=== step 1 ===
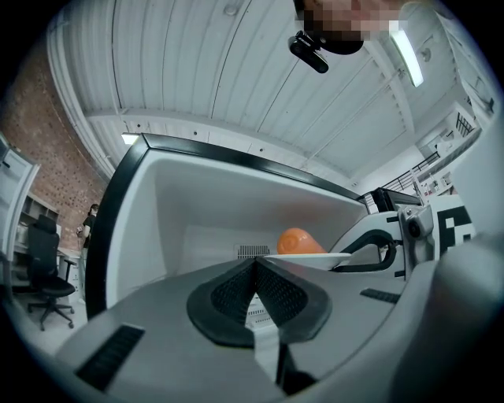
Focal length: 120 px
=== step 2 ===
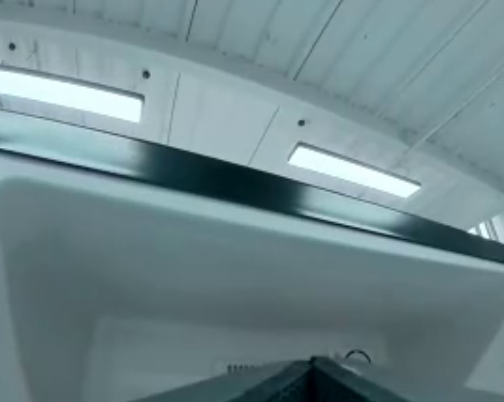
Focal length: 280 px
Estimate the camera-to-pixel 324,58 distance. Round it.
Around 169 centimetres
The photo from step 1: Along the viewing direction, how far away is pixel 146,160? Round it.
Around 8 centimetres
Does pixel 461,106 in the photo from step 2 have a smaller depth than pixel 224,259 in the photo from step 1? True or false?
False
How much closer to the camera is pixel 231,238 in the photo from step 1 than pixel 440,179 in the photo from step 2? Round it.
229 centimetres
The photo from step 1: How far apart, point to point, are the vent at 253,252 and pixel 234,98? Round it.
Around 176 centimetres
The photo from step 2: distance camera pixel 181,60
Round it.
Around 159 centimetres
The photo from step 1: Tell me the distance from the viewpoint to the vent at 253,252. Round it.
Around 28 centimetres
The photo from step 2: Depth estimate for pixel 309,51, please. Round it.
Around 166 centimetres
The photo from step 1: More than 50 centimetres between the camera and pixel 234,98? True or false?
True
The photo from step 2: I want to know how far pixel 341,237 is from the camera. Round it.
Around 13 centimetres
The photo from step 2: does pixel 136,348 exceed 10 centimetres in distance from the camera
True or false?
True
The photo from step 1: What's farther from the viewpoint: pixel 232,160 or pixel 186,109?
Pixel 186,109
